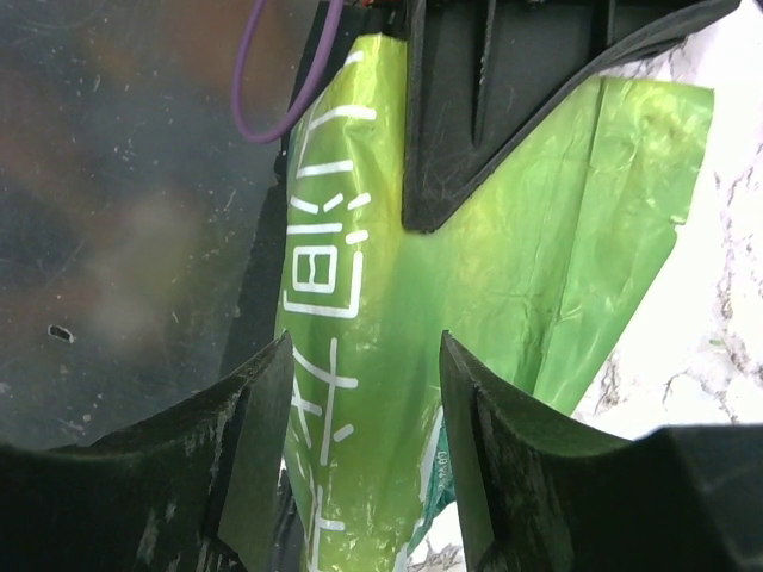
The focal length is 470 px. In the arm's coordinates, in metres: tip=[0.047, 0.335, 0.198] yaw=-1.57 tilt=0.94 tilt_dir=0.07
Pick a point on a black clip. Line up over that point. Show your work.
Black clip: at (494, 64)
Spot straight below the gripper: (369, 348)
Offset right in the image ≈ 0.043 m
Offset up in the image ≈ 0.092 m
Image right, in the arm's axes = (cos(yaw), sin(yaw)) = (cos(-1.57), sin(-1.57)) = (0.001, -1.000)
Image up, in the arm's axes = (-sin(yaw), cos(yaw)) = (1.000, 0.001)
Move = offset right · image right + offset up · image up = 0.043 · (0.001, -1.000) + 0.092 · (1.000, 0.001) = (0.092, -0.043) m
Goal = tip + move = (0.047, 0.335) + (0.092, -0.043) = (0.139, 0.292) m
Length of the move = √(0.092² + (-0.043)²) = 0.102 m
Already lined up (within 0.02 m)? 0.102 ≥ 0.02, so no
